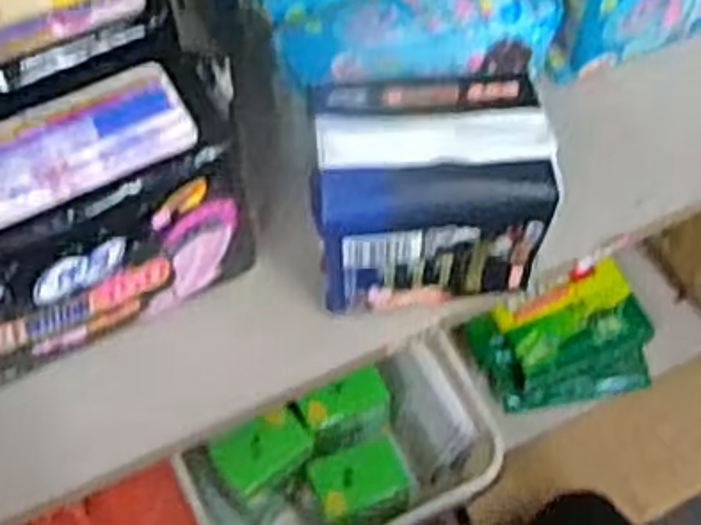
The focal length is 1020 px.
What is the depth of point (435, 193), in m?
0.482
